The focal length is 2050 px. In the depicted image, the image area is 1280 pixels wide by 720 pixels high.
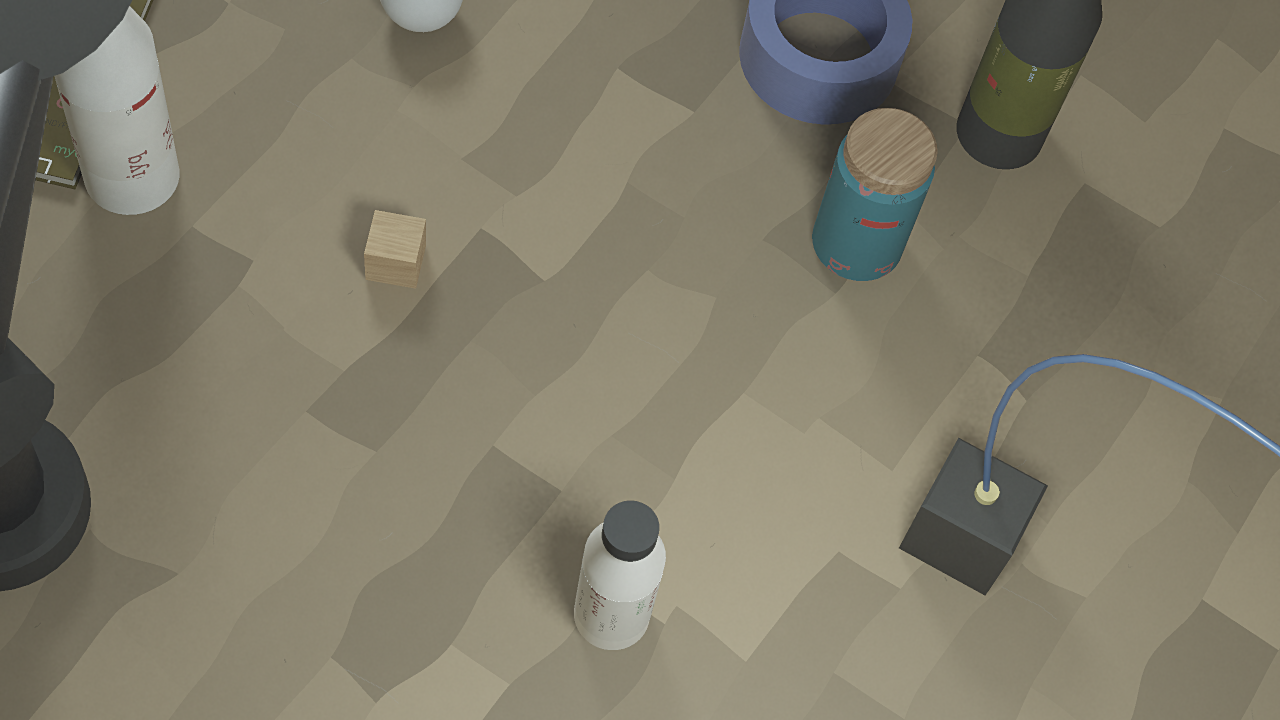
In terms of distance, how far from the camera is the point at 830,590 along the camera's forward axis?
4.010 feet

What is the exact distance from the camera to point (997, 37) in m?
1.285

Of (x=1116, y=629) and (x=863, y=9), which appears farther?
(x=863, y=9)

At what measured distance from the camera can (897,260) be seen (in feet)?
4.312

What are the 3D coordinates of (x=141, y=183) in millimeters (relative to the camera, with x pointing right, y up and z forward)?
(-309, 110, 1270)

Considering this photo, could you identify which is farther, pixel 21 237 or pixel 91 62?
pixel 91 62

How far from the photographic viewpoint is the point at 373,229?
127.1 cm

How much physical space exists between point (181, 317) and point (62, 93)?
15.7cm

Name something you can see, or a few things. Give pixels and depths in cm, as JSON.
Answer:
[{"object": "cube", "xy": [395, 249], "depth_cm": 126.5}, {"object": "jar", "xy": [874, 194], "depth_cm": 123.2}]

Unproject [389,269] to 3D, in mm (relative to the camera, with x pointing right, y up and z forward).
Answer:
(-156, 56, 1274)

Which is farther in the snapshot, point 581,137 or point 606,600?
point 581,137

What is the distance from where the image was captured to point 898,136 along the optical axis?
1.232 m

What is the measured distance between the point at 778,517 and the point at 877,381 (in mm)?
116

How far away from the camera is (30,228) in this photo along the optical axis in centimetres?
128.6

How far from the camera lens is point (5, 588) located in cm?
116.9

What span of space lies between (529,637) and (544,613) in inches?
0.68

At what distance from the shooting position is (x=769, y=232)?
133.4 centimetres

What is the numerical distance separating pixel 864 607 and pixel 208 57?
0.563m
